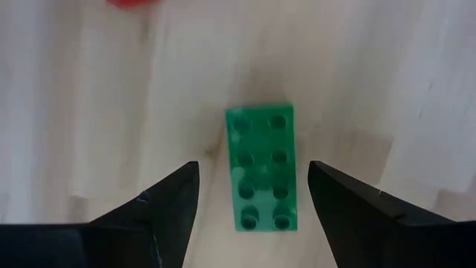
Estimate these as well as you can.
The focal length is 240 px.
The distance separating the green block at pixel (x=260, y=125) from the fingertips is 0.9 inches.
